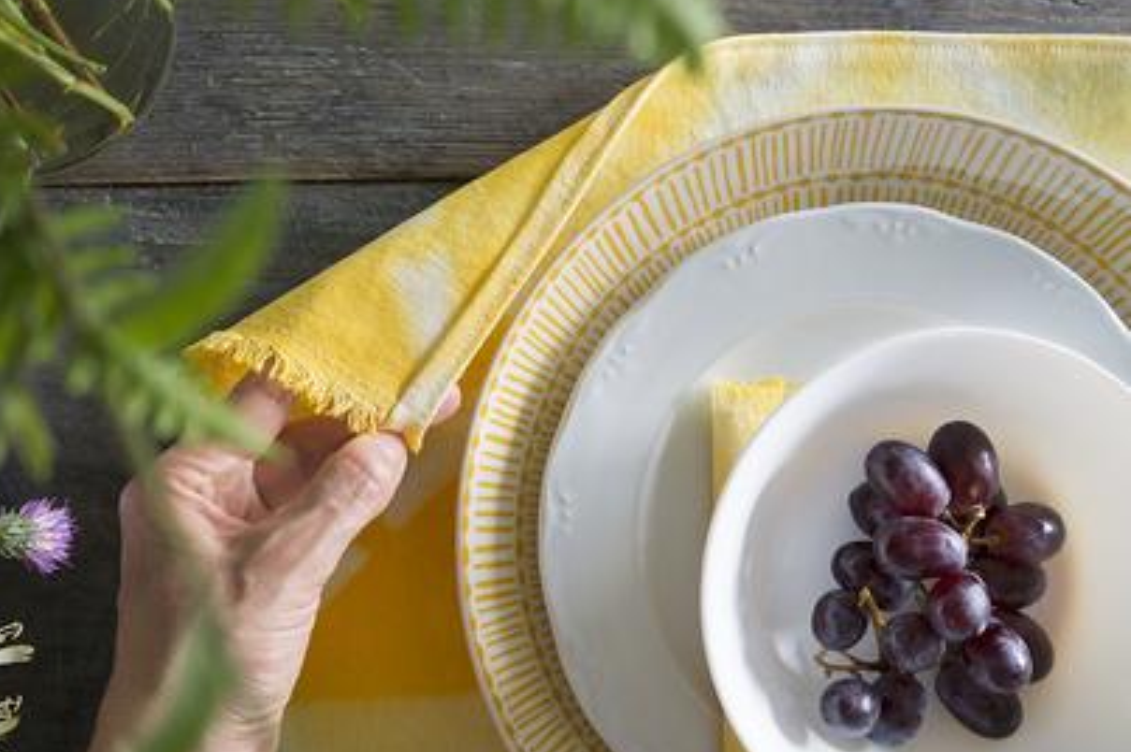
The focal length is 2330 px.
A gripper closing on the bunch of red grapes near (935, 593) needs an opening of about 3.1 in.
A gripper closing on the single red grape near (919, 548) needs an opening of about 0.8 in.
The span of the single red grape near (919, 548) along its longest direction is 1.3 in.
